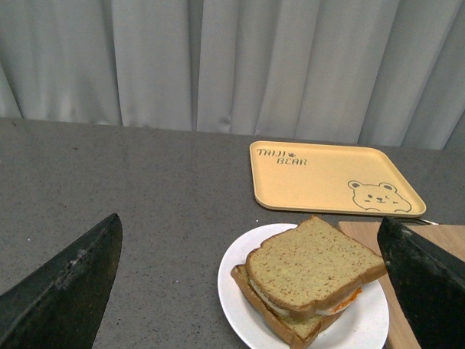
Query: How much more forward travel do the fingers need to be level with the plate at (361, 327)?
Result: 12.6 cm
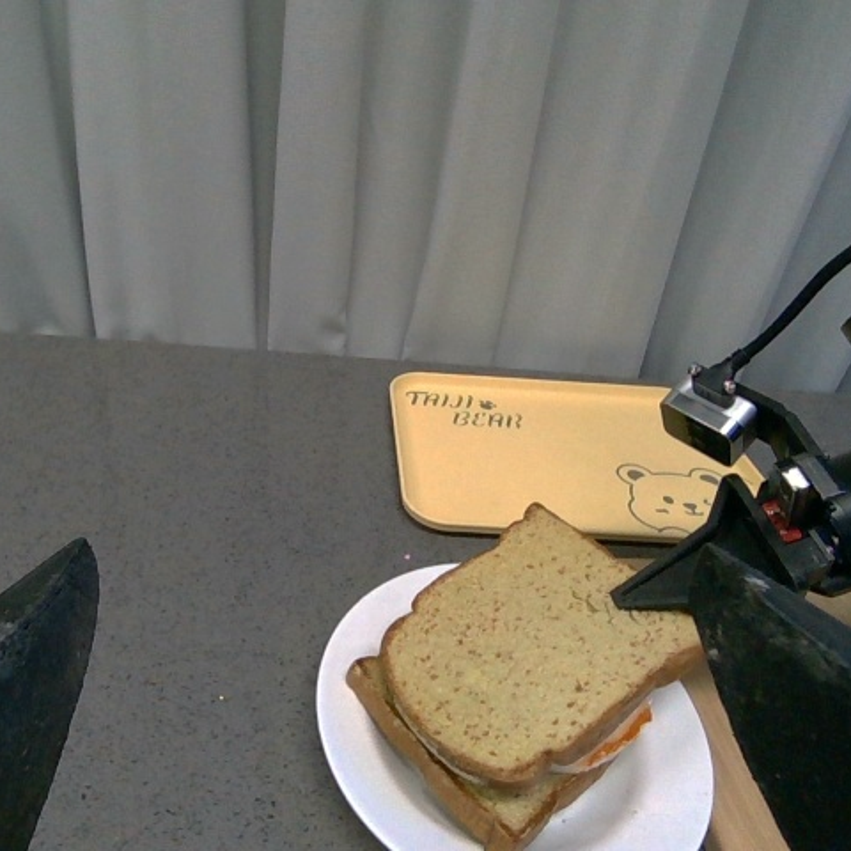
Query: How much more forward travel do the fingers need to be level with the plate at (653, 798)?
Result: 12.8 cm
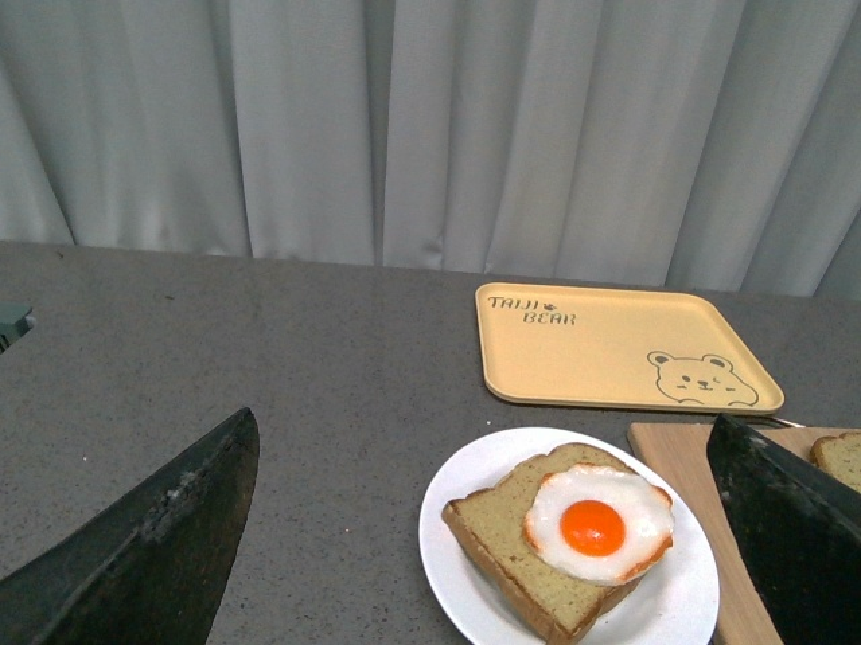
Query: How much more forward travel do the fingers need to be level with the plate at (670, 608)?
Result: 12.6 cm
